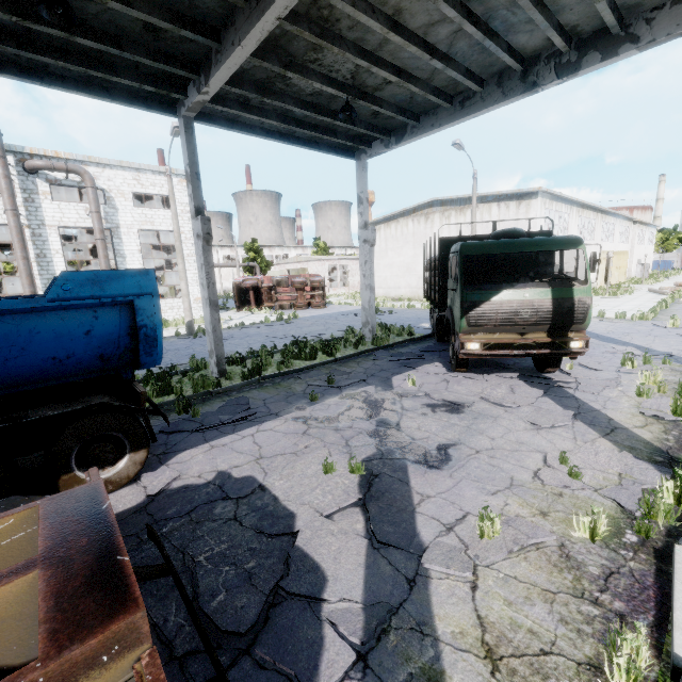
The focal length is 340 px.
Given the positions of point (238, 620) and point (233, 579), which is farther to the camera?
point (233, 579)

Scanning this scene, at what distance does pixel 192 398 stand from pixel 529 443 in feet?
25.5

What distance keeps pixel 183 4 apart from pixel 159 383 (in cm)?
854

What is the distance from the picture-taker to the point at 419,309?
86.6 ft

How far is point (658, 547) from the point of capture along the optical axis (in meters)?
3.69

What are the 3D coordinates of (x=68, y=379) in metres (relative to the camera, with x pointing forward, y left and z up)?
(5.15, 4.11, -0.59)

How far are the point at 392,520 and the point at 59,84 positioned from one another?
38.5 ft

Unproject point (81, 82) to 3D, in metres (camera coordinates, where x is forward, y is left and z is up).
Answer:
(8.35, 6.36, 6.33)

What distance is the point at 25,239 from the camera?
20906 mm

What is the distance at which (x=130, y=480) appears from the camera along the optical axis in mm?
5277

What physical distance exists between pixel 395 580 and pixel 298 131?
13217 millimetres

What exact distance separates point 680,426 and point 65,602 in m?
8.84

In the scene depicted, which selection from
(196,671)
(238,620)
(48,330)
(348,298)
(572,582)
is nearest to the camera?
(196,671)

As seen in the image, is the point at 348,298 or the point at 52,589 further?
the point at 348,298

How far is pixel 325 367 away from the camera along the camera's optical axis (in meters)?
11.5

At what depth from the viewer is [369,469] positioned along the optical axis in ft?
17.1

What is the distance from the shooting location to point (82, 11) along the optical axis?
6484 mm

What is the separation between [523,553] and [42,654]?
160 inches

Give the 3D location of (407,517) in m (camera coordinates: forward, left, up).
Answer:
(4.28, -0.84, -2.21)

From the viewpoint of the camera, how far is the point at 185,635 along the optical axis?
9.78 ft

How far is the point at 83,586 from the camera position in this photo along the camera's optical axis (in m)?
1.63

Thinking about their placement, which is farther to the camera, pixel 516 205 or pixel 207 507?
pixel 516 205

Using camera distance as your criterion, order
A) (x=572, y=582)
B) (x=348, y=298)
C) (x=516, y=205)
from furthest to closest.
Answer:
1. (x=348, y=298)
2. (x=516, y=205)
3. (x=572, y=582)
